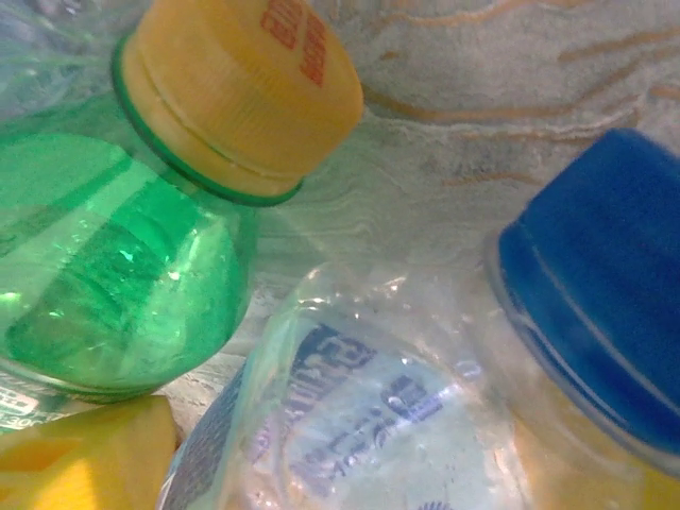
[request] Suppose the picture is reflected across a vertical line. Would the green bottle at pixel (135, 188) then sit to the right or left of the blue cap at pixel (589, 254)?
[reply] right
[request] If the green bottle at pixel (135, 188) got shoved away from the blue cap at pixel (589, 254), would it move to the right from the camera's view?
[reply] no
